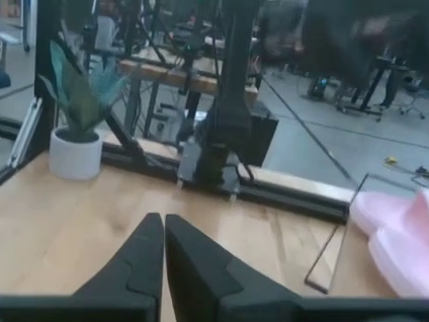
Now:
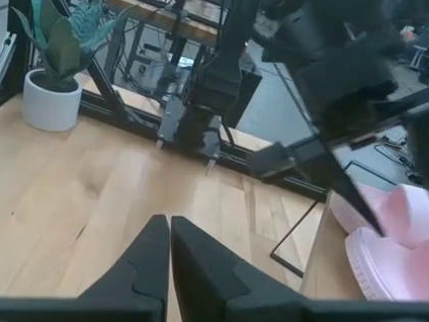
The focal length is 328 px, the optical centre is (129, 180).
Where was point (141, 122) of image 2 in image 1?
[160, 165]
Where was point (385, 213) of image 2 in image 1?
[410, 218]
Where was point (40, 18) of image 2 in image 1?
[63, 83]
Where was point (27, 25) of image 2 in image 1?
[51, 88]
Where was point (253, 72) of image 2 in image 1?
[268, 117]
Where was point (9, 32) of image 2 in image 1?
[36, 97]
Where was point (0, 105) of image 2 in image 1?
[30, 161]
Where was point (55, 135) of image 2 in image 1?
[80, 183]
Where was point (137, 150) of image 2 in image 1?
[159, 192]
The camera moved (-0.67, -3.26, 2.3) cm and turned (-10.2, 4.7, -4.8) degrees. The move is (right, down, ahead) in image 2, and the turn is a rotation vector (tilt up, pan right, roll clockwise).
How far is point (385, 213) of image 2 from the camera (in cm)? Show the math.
Same point in image 1: (410, 218)
Lens distortion: too large to triangulate
Depth by eye ≈ 31.3 cm
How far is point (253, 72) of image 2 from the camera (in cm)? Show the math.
Same point in image 1: (268, 117)
Lens distortion: small
Without the rotation = (268, 117) rotated by (10.2, -4.7, 4.8) degrees = (250, 68)
Shift in y = 68 - 72 = -4 px, too small to triangulate
Depth by eye ≈ 249.1 cm
